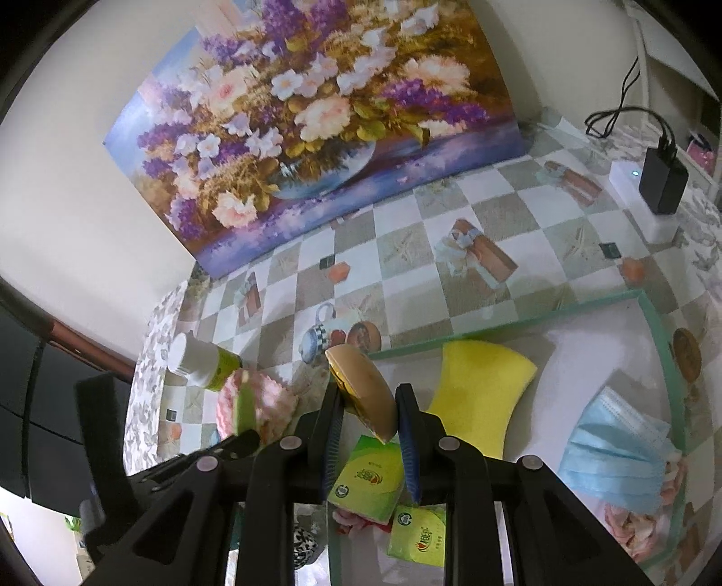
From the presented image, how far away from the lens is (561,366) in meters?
0.180

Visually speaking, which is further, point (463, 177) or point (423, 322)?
point (463, 177)

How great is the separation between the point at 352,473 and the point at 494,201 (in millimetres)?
317

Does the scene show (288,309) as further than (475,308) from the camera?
Yes

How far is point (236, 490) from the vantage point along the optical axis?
0.062 metres

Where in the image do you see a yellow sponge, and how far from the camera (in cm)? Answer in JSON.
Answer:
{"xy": [483, 387], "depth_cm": 18.0}

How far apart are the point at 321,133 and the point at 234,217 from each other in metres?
0.202

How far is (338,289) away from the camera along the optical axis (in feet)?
1.084

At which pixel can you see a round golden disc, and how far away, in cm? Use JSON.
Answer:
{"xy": [361, 387], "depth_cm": 10.4}

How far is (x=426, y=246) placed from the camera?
0.974 ft

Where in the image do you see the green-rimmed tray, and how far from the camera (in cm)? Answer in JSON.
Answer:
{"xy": [511, 329], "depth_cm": 20.3}

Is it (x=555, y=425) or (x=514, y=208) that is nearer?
(x=555, y=425)

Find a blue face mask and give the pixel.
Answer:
[617, 455]

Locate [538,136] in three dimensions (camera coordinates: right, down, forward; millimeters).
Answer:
(266, -279, 297)

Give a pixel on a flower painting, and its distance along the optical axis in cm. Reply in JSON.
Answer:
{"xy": [316, 112], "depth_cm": 28.0}

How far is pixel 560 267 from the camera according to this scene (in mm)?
215

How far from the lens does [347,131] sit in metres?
0.300

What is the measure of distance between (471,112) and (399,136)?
10.3cm

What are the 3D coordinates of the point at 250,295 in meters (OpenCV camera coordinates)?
(-0.186, -0.035, 0.418)

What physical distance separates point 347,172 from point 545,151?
29.1 centimetres

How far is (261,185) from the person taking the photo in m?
0.359

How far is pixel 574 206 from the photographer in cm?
22.8

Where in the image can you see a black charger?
(664, 180)
